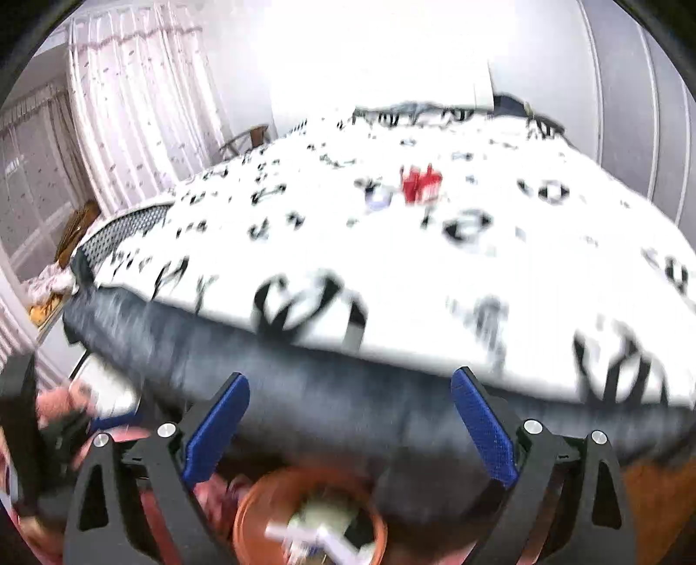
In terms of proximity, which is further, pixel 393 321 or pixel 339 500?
pixel 339 500

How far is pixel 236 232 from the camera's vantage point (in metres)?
0.389

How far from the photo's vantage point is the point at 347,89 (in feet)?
5.180

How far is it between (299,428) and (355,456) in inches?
1.93

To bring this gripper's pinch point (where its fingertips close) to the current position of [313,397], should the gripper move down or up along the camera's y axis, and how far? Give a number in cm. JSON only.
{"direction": "down", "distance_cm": 3.0}

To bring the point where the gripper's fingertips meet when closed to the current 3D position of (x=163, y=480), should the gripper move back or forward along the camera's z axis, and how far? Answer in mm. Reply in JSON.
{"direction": "back", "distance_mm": 84}

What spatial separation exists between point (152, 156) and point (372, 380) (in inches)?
86.35

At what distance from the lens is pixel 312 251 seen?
0.282 meters

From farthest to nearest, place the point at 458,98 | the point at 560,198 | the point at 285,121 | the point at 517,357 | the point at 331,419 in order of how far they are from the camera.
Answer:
the point at 285,121 > the point at 458,98 > the point at 560,198 > the point at 331,419 > the point at 517,357

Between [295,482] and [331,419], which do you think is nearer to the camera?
[331,419]

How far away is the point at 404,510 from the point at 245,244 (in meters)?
0.377

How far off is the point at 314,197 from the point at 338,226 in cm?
13.5

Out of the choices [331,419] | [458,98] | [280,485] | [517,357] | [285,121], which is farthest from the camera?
[285,121]

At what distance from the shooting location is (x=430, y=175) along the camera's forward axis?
30.6 centimetres

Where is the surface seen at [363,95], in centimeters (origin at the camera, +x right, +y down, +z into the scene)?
(9.9, -156.3, 158.0)

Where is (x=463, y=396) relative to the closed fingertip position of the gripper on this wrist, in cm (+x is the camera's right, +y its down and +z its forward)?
(4.5, 0.2, -3.1)

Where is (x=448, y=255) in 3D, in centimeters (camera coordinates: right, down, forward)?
(8.4, -4.0, 21.7)

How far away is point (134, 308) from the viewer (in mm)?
311

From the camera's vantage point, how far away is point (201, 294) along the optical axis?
271 millimetres

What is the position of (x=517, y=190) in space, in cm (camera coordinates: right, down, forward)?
(22.7, -15.3, 28.9)

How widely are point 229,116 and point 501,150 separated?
2.640 metres

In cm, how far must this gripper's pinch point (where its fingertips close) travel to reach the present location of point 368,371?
4.1

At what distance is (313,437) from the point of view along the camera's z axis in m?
0.188

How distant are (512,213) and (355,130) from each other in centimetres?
91.6

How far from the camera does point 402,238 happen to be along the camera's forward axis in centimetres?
25.8

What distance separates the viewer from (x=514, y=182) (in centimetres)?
30.6
